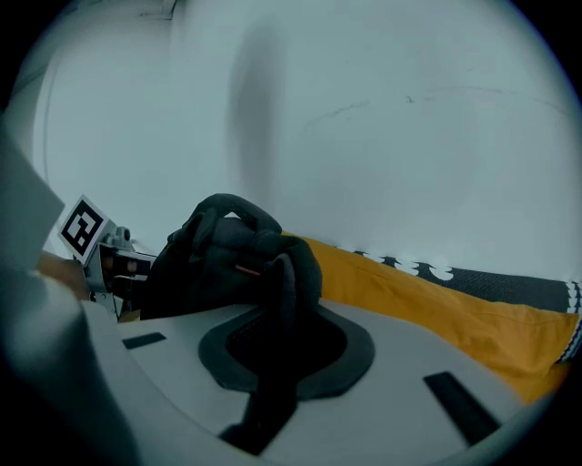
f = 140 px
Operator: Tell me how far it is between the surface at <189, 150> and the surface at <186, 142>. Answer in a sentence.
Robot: Between the surface at <189, 150> and the surface at <186, 142>, the distance is 5.4 cm.
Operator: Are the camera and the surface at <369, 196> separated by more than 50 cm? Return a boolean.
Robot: false
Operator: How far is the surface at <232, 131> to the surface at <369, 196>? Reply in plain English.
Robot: Straight-line distance, the surface at <232, 131> to the surface at <369, 196>: 43.4 cm.
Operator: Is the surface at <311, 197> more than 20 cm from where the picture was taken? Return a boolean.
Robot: true
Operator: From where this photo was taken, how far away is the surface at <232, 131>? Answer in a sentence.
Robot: The surface at <232, 131> is at a depth of 35.9 cm.
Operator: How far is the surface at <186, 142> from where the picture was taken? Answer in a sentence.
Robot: Along the camera's viewing axis, the surface at <186, 142> is 56.0 cm out.
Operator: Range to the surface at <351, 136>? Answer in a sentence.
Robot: The surface at <351, 136> is at a depth of 20.5 cm.
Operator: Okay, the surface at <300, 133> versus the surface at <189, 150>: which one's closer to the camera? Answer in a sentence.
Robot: Between the surface at <300, 133> and the surface at <189, 150>, the one closer to the camera is the surface at <300, 133>.
